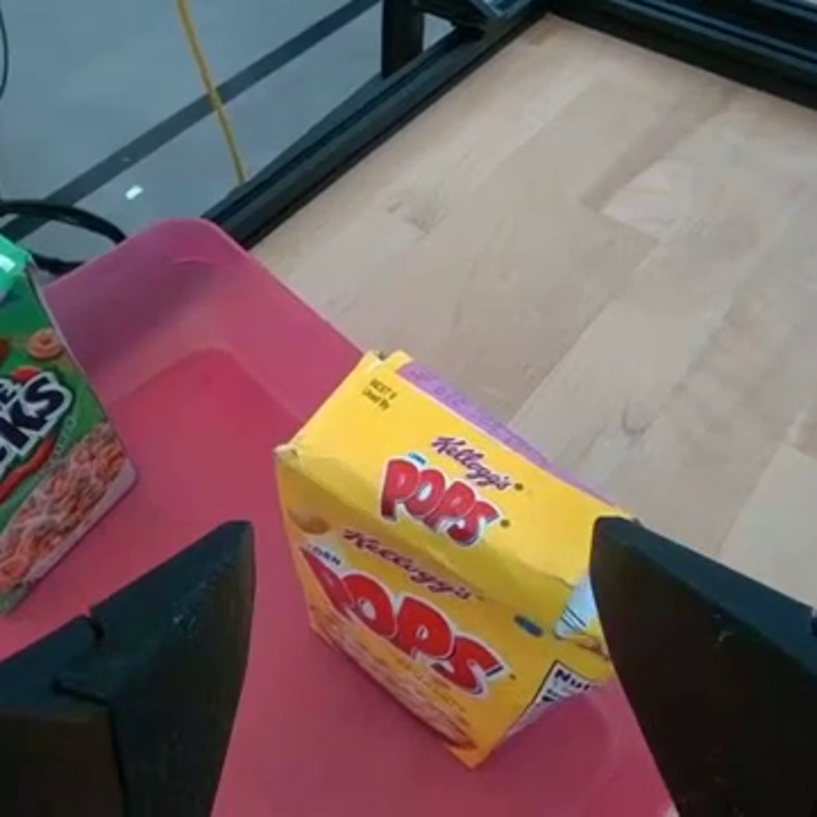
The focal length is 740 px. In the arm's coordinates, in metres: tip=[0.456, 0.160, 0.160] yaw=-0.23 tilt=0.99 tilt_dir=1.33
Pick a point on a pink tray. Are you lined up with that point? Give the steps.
Pink tray: pixel (196, 287)
Spot straight below the gripper: (381, 771)
Error right in the image ≈ -0.073 m
Error up in the image ≈ 0.178 m
Image right, in the arm's axes = (cos(yaw), sin(yaw)) = (cos(-0.23), sin(-0.23)) = (0.974, -0.228)
Image up, in the arm's axes = (-sin(yaw), cos(yaw)) = (0.228, 0.974)
Move = error right * image right + error up * image up = -0.073 * (0.974, -0.228) + 0.178 * (0.228, 0.974) = (-0.031, 0.190) m
New position = tip + move = (0.456, 0.160) + (-0.031, 0.190) = (0.425, 0.350) m
Distance to move = sqrt((-0.031)^2 + 0.190^2) = 0.193 m
Lined up (within 0.02 m)? 0.193 >= 0.02, so no
